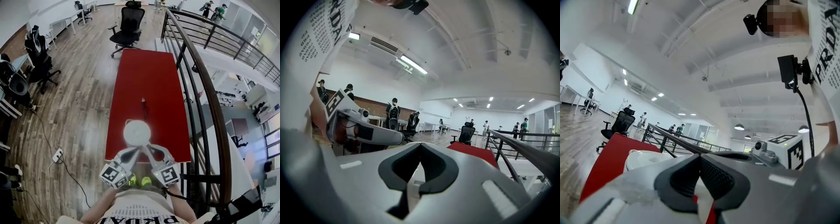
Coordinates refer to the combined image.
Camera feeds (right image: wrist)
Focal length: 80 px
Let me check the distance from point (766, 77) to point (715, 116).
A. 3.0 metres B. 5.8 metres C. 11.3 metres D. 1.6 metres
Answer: A.
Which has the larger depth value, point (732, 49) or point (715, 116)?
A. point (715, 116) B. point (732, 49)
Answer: A.
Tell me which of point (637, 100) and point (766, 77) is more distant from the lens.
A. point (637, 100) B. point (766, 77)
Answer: A.
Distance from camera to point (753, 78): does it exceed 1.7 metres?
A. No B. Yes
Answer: B.
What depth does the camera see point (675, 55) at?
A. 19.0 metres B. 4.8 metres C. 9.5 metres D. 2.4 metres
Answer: D.
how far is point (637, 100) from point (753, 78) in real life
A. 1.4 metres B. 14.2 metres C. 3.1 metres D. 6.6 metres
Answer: D.
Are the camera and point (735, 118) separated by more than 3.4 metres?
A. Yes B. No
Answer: A.
